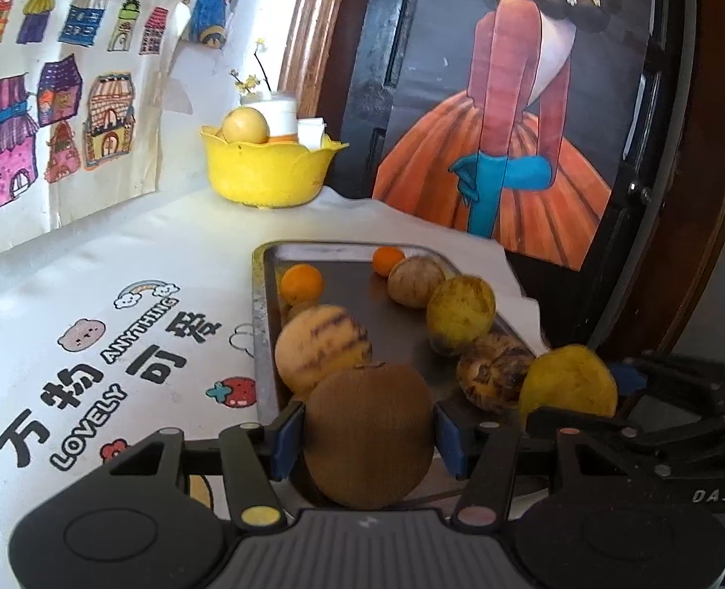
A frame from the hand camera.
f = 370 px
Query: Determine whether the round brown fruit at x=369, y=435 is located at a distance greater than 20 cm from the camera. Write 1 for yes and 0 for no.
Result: 0
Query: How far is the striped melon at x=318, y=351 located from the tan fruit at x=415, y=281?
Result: 14.8 cm
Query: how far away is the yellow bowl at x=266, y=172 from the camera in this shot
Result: 44.1 cm
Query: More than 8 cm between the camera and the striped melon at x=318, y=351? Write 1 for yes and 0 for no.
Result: 1
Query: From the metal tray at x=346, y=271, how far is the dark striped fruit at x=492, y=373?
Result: 19.4 cm
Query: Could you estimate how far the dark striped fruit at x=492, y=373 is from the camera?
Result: 20.5 cm
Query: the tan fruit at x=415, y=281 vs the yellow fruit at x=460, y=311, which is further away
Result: the tan fruit
